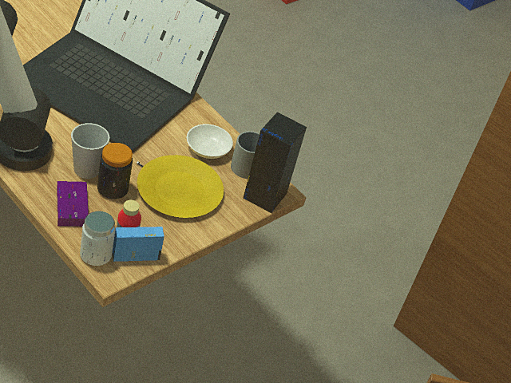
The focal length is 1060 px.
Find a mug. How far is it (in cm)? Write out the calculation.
Location: (244, 153)
Opposite edges: (238, 176), (249, 131)
Apparent size = sqrt((249 - 238)**2 + (176 - 131)**2) = 46 px
Physical size ~ 10.0 cm
Distance from the camera = focal length * physical size / apparent size = 1060 * 10.0 / 46 = 230.4 cm
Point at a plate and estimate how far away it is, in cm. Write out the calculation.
Location: (180, 186)
Opposite edges: (137, 186), (223, 186)
Apparent size = 223 - 137 = 86 px
Physical size ~ 18.2 cm
Distance from the camera = focal length * physical size / apparent size = 1060 * 18.2 / 86 = 224.3 cm
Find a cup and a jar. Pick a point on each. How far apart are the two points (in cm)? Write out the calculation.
Cup: at (88, 148), depth ~ 213.1 cm
Jar: at (97, 238), depth ~ 198.9 cm
Gap in the image plane ~ 17.9 cm
Depth gap = 213.1 - 198.9 = 14.2 cm
Total distance = sqrt(gap in the image plane**2 + depth gap**2) = sqrt(17.9**2 + 14.2**2) = 22.8 cm
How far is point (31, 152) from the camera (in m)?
2.18
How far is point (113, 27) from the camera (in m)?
2.47
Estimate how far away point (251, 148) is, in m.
2.32
